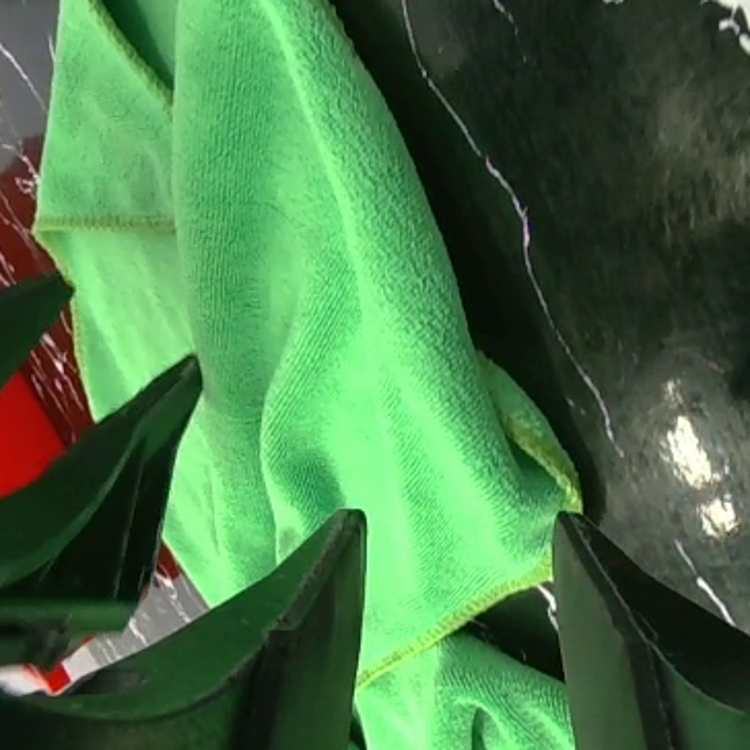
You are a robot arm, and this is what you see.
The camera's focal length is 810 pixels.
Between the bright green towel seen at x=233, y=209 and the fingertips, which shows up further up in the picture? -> the bright green towel seen at x=233, y=209
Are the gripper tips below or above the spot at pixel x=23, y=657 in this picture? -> above
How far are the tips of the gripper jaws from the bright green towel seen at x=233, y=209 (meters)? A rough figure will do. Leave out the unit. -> 0.12
